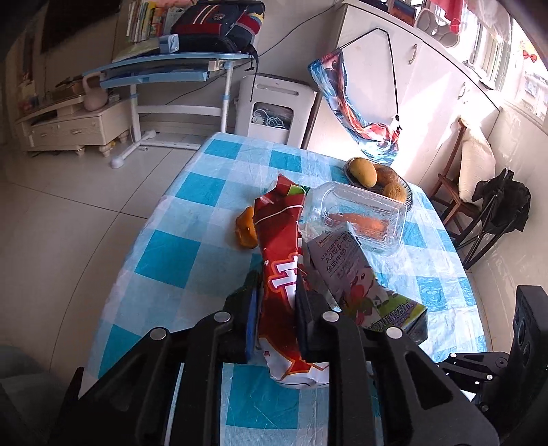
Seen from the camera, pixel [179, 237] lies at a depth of 20.9 centimeters.
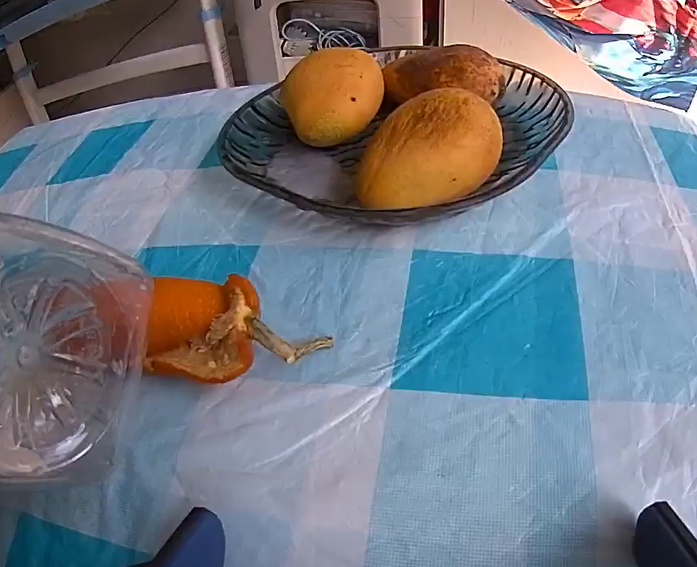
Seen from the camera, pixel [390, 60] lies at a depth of 24.8 centimeters.
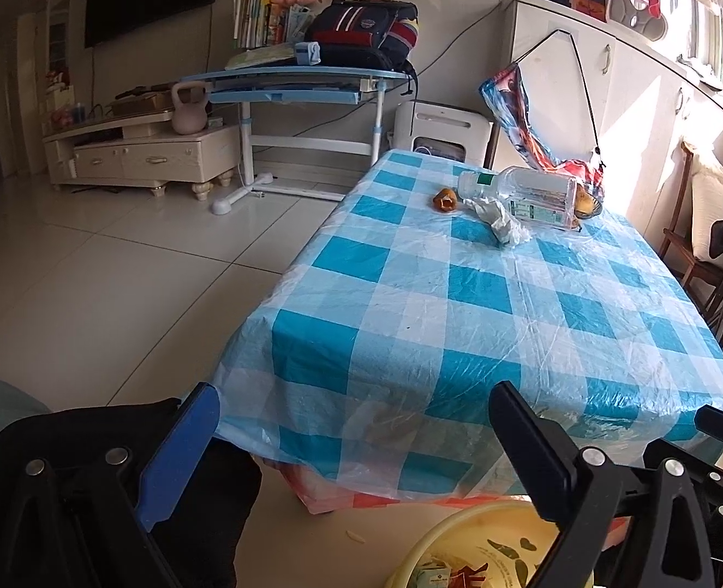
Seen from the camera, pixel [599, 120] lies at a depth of 88.3 centimeters.
